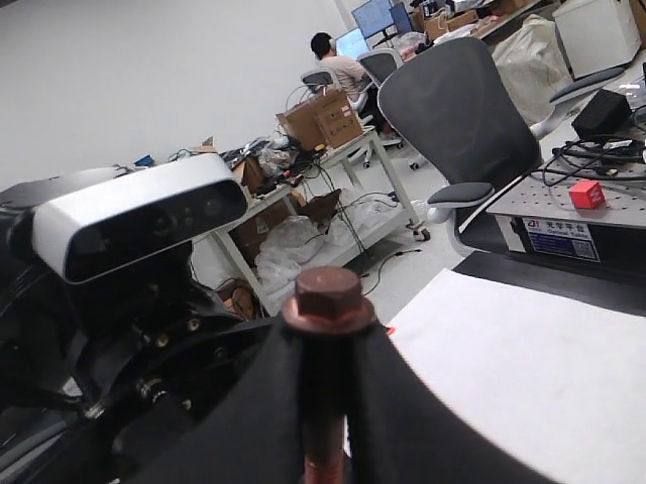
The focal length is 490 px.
What's the distance from my viewpoint to the printed label at (560, 239)?
a. 20.4 feet
b. 2.5 feet
c. 10.1 feet
d. 5.0 feet
b

Please tell me the depth of the surface at (351, 78) as seen from the camera.
a. 11.4 feet
b. 5.4 feet
a

Which of the surface at (72, 315) and the surface at (456, 311) is at the front, depth-wise?
a. the surface at (72, 315)
b. the surface at (456, 311)
a

does the surface at (581, 69) sit closer to the lens than the surface at (332, 152) does
a. Yes
b. No
b

What's the distance from my viewpoint to the surface at (579, 67)?
a. 22.6 feet
b. 15.7 feet
c. 32.4 feet
d. 10.9 feet
d

